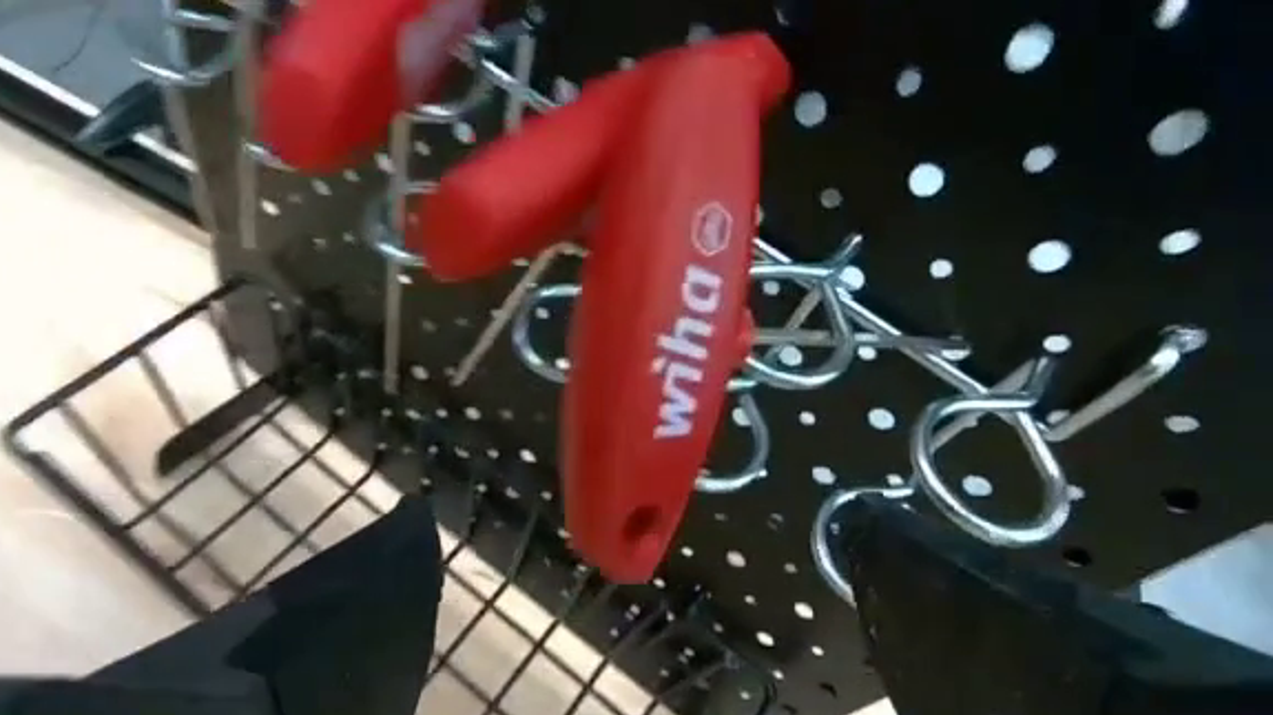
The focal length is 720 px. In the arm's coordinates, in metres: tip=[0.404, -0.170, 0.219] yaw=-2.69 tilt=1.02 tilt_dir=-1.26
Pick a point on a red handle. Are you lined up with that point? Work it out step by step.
Red handle: at (660, 328)
Going straight down, the gripper lands at: (640, 532)
Gap right in the picture: about -0.004 m
Gap up in the picture: about 0.019 m
Picture right, in the arm's axes = (cos(yaw), sin(yaw)) = (cos(-2.69), sin(-2.69)) = (-0.900, -0.436)
Picture up, in the arm's axes = (-sin(yaw), cos(yaw)) = (0.436, -0.900)
Move = gap right * picture right + gap up * picture up = -0.004 * (-0.900, -0.436) + 0.019 * (0.436, -0.900) = (0.012, -0.015) m
New position = tip + move = (0.404, -0.170) + (0.012, -0.015) = (0.416, -0.185) m
Length of the move = sqrt(0.012^2 + (-0.015)^2) = 0.019 m
Lined up (within 0.02 m)? 0.019 < 0.02, so yes
